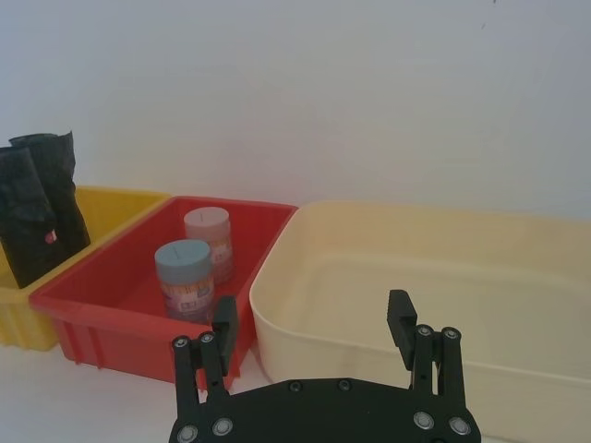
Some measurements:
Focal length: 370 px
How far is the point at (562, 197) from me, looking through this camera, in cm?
46.3cm

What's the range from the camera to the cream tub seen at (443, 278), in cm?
43.8cm

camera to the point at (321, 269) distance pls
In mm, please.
455mm

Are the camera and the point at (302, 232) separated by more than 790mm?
no

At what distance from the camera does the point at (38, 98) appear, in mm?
575mm

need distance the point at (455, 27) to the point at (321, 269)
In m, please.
0.323m

